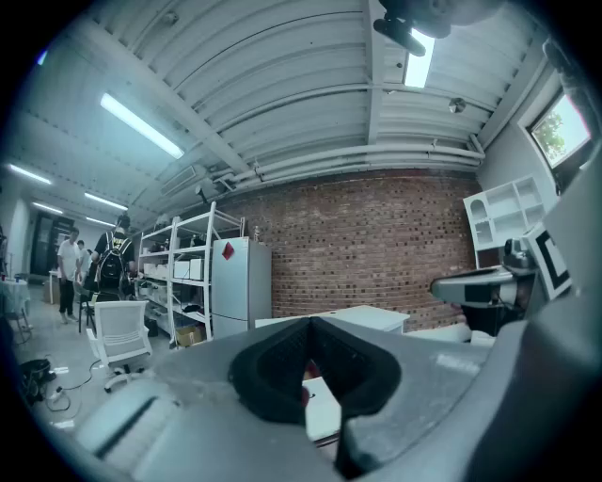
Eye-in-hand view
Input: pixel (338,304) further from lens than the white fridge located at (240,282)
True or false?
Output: true
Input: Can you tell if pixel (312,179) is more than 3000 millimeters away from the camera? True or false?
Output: false
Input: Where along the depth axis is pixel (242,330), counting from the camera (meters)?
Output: about 1.173 meters
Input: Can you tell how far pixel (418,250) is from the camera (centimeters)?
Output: about 137.3 centimeters
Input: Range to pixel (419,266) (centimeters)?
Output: about 134.0 centimeters
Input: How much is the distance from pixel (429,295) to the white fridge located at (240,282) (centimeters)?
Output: about 205.4 centimeters
